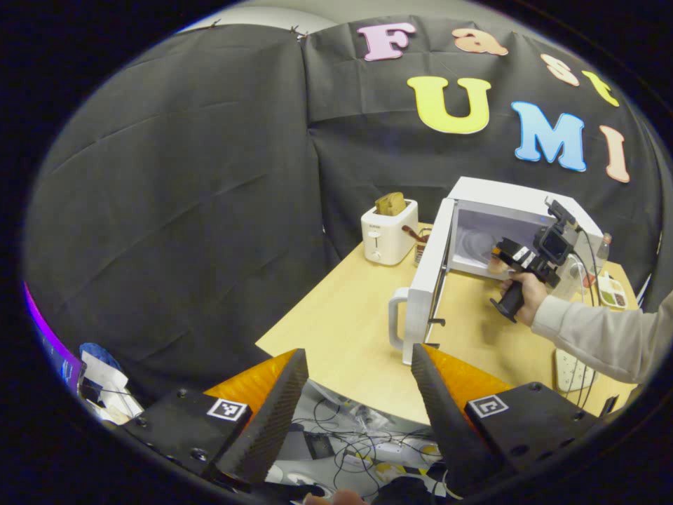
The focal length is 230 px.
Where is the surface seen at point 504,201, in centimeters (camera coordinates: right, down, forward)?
(45.5, -16.2, 46.9)

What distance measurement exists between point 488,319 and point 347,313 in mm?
389

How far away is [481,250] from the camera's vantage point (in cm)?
62.9

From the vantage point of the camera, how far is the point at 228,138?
26.03 inches

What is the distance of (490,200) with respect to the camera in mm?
480

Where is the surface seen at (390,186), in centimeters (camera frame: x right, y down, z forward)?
(25.3, -35.9, 99.6)

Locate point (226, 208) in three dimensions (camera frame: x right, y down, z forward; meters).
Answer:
(-0.416, -0.185, 0.748)

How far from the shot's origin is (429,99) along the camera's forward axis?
2.171ft

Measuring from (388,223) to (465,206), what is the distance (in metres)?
0.241

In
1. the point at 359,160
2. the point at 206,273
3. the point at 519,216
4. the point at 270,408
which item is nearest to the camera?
the point at 270,408

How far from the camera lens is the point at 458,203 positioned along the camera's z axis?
0.516m

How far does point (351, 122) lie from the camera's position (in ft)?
2.847

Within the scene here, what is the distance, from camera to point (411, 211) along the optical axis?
0.734m

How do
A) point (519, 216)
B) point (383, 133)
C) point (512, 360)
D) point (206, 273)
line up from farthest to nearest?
1. point (383, 133)
2. point (206, 273)
3. point (519, 216)
4. point (512, 360)

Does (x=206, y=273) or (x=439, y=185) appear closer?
(x=206, y=273)

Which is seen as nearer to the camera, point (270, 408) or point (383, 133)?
point (270, 408)

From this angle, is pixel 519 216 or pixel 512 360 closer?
pixel 512 360

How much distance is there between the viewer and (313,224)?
1111 mm

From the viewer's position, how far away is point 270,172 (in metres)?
0.849

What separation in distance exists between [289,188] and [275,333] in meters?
0.688

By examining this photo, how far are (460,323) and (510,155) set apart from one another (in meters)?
0.805

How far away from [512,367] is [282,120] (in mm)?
1249

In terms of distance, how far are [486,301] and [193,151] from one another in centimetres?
107.9
